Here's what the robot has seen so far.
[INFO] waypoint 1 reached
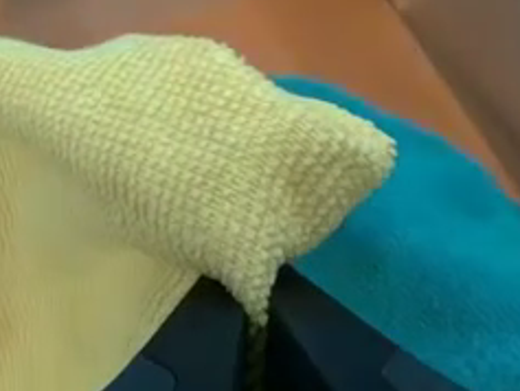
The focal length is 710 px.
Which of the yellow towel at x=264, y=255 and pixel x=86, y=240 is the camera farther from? Pixel x=86, y=240
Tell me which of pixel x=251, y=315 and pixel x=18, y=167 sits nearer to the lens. Pixel x=251, y=315
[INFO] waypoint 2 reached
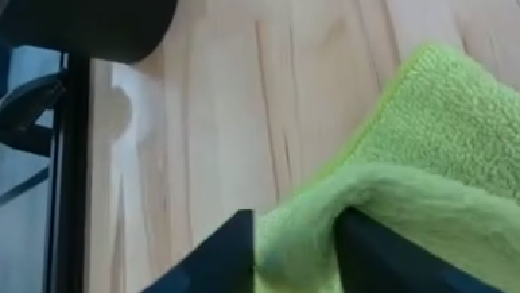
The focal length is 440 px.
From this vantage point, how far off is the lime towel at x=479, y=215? 122 millimetres
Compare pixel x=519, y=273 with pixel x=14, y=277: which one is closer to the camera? Pixel x=519, y=273
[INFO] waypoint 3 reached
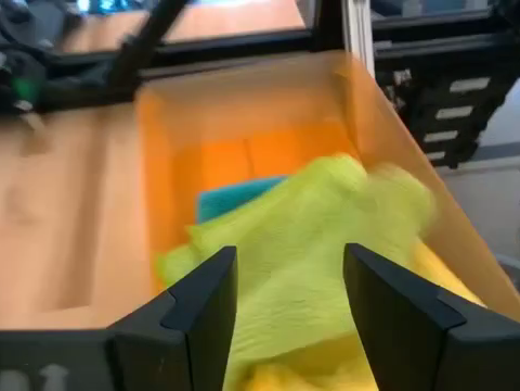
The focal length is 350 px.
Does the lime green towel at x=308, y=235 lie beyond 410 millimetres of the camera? Nope
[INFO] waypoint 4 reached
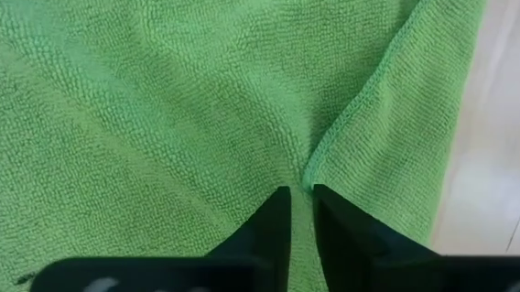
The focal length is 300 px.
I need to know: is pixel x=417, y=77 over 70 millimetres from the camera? Yep
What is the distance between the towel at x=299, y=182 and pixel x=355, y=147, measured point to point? 30 millimetres
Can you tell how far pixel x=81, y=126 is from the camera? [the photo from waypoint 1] 110 millimetres
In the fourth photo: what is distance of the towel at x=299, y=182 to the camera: 133 millimetres
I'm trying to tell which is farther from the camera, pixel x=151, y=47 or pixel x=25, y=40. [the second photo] Pixel x=151, y=47
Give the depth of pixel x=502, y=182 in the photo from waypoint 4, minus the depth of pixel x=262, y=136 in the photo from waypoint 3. -172 millimetres
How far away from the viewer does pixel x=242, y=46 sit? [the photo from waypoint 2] 246 millimetres
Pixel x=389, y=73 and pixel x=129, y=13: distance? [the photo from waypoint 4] 115 millimetres
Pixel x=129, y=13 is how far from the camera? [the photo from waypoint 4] 124 millimetres
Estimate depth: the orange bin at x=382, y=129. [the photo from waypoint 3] 270 millimetres
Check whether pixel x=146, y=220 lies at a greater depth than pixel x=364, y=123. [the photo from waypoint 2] Yep
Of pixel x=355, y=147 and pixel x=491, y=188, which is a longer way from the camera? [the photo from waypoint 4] Pixel x=491, y=188
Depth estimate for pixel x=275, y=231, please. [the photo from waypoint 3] 216 millimetres
